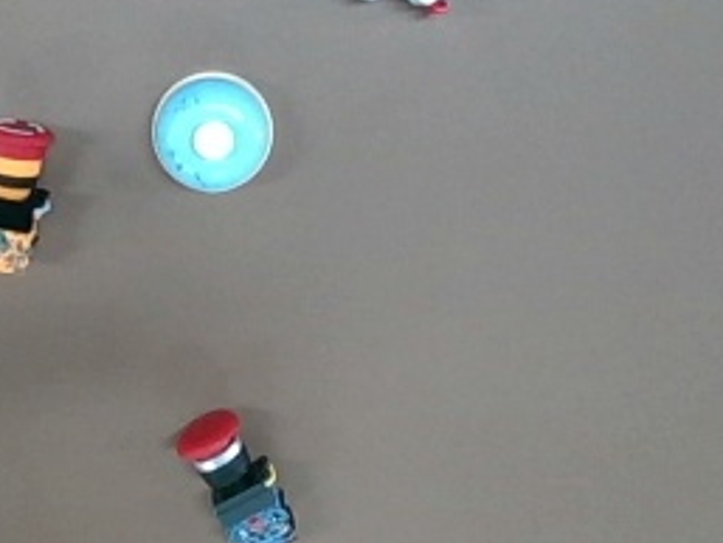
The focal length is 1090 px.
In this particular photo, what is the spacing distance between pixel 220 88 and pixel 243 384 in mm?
170

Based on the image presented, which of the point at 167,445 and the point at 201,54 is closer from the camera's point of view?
the point at 201,54

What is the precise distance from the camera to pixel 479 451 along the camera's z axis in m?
0.644

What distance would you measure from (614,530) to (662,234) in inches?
6.89

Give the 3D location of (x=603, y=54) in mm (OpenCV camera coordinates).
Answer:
(128, -117, 599)

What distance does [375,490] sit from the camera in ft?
2.105

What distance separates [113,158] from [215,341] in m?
0.117

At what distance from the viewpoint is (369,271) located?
611 millimetres

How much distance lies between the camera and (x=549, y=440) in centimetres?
64.8

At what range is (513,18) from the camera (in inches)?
23.13

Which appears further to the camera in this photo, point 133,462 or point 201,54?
point 133,462

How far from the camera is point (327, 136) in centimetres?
59.0

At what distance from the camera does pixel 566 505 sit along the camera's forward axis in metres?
0.659

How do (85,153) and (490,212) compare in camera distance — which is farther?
(490,212)

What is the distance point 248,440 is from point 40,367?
12.5 cm

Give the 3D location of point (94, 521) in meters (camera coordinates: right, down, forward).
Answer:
(-0.155, 0.144, 0.624)

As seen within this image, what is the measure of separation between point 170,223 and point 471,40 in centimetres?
19.0

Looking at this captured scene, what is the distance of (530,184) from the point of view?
611 mm

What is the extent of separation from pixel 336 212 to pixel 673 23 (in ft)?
0.676

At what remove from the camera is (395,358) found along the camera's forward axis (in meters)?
0.624

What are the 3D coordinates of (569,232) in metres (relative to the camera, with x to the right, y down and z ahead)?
(0.112, -0.023, 0.620)
